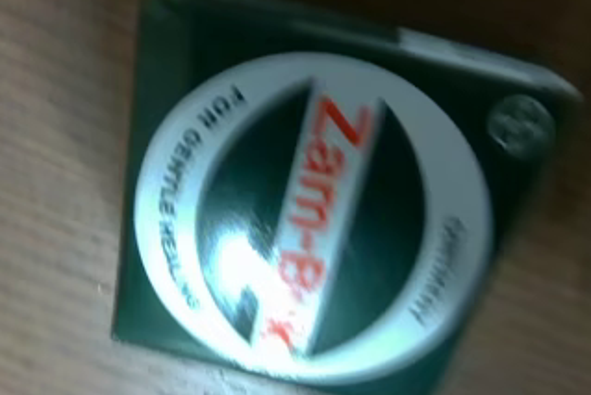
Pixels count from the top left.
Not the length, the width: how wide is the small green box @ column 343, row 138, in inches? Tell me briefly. Around 2 in across.
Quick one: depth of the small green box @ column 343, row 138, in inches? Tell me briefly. 3 in from the camera.
